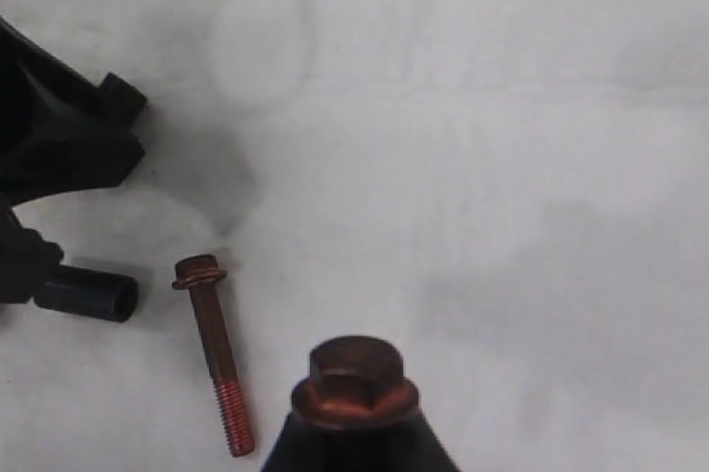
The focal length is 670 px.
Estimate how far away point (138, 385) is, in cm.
26.2
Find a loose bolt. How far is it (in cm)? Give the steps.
Pixel: (216, 351)
Endpoints: (191, 258), (255, 442)
Span in the image = √((255 − 191)² + (442 − 258)²) = 195 px
Physical span ≈ 7.3 cm
Depth = focal length × physical span ÷ span in the image = 670 × 7.3 ÷ 195 = 25.1 cm
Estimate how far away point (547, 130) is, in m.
0.257
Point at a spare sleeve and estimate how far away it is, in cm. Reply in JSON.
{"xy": [87, 295], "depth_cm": 25.6}
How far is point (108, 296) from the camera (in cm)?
25.4
